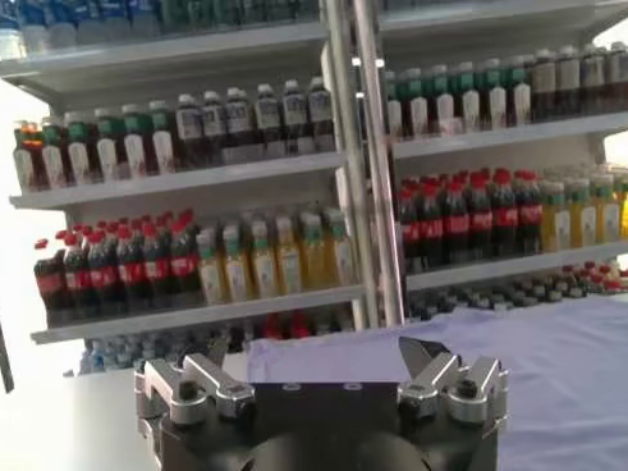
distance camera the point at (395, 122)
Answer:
approx. 1.15 metres
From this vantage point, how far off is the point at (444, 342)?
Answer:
approx. 0.57 metres
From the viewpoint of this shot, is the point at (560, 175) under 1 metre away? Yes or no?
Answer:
no
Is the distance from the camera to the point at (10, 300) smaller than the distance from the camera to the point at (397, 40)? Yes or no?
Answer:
no
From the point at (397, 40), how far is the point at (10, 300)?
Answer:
approx. 1.75 metres
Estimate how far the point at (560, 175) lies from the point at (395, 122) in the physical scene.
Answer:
approx. 0.54 metres
